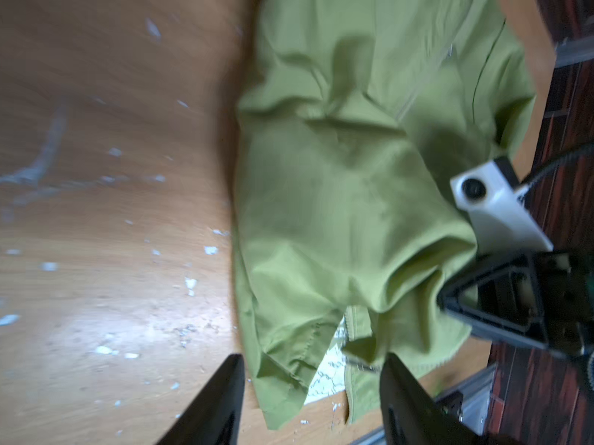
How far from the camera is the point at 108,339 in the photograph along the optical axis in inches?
6.33

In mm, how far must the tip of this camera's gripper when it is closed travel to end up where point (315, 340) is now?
152

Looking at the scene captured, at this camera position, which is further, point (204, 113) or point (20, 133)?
point (204, 113)

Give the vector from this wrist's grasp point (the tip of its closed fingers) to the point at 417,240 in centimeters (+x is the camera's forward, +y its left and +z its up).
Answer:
(6.5, -7.4, 4.1)

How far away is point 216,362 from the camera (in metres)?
0.201

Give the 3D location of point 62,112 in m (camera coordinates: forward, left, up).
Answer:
(0.138, 0.121, 0.054)

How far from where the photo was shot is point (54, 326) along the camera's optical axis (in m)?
0.147

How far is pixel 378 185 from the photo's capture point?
164 millimetres

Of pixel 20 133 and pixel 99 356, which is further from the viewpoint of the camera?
pixel 99 356

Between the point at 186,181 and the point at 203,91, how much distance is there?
57 millimetres

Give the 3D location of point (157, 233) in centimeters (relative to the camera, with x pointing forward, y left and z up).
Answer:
(16.8, 9.0, -0.7)

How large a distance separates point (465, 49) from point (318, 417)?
433mm

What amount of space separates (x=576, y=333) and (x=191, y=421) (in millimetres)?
204

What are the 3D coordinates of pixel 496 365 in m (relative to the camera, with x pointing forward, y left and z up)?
(0.604, -0.508, -0.341)

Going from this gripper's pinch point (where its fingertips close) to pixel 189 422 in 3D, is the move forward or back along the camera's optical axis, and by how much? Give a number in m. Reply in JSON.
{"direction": "back", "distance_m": 0.032}

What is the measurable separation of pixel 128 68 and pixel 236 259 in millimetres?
129

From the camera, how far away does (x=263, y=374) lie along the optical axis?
0.206 m

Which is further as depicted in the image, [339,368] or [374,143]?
[339,368]

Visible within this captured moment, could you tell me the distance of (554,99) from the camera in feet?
1.908

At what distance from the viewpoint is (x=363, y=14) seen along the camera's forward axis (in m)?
0.186

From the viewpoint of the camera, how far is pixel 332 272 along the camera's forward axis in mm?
161

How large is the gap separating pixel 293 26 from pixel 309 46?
15 mm

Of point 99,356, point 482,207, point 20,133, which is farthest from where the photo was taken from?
point 482,207

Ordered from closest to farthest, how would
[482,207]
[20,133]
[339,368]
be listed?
[20,133] → [482,207] → [339,368]

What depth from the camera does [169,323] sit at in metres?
0.179

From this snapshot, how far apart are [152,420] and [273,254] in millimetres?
142

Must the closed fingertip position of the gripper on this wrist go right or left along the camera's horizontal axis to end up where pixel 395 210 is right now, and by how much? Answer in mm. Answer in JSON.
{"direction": "right", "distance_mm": 61}
